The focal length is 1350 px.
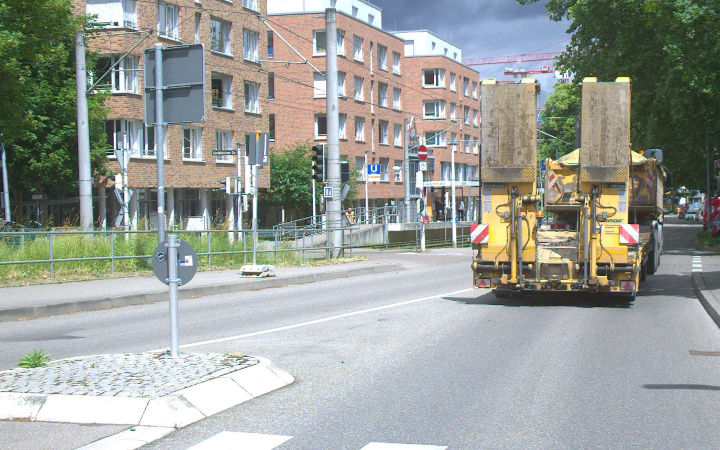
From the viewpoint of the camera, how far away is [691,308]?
20901 millimetres

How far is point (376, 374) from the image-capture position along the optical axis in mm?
12583

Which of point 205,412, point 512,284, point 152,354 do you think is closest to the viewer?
point 205,412

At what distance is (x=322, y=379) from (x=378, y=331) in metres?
4.97

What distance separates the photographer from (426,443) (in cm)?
890

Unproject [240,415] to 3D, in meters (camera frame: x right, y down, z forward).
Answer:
(-0.87, 1.38, 9.83)

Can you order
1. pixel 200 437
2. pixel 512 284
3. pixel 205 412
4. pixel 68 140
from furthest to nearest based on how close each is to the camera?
pixel 68 140 > pixel 512 284 > pixel 205 412 > pixel 200 437

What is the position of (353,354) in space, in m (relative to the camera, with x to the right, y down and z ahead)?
(-0.07, 1.36, 14.33)

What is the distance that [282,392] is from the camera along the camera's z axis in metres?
10.9

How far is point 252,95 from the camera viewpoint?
233 feet

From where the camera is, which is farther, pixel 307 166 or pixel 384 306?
pixel 307 166

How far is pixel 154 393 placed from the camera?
32.5 ft

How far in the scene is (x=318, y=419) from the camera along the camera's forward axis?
983cm

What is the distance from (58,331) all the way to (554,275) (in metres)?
7.77

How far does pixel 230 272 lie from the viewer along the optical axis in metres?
27.8

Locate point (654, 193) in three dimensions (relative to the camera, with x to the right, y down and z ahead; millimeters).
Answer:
(6717, -707, 30855)

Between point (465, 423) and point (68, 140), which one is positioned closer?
point (465, 423)

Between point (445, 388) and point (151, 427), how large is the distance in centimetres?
325

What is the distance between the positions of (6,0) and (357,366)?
28.4m

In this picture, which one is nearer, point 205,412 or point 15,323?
point 205,412

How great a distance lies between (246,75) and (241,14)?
125 inches

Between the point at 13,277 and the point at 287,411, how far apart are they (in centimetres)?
1455

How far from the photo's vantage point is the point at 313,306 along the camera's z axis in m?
20.8
